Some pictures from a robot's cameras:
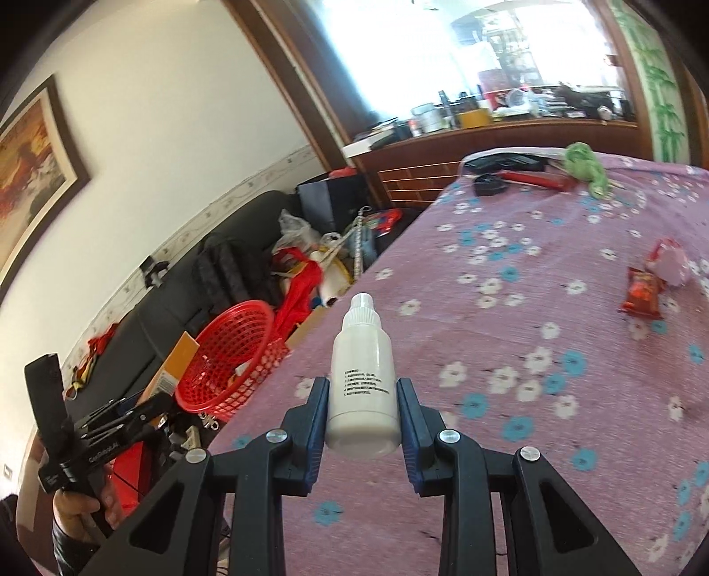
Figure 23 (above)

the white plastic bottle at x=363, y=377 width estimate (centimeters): 2.7
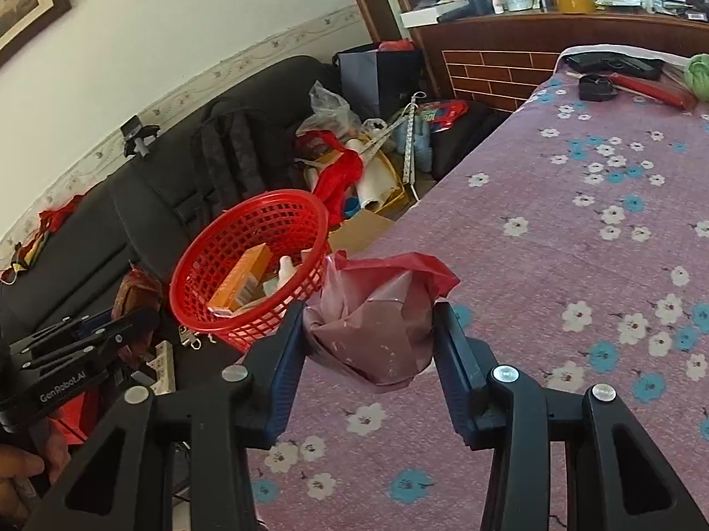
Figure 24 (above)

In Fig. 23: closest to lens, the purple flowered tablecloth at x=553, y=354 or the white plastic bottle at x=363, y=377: white plastic bottle
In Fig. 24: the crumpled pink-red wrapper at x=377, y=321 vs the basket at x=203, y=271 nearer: crumpled pink-red wrapper
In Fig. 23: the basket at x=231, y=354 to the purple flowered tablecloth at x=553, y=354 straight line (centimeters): 49.3
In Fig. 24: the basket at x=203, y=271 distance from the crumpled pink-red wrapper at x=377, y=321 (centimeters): 38.2
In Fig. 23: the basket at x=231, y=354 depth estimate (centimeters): 46.7
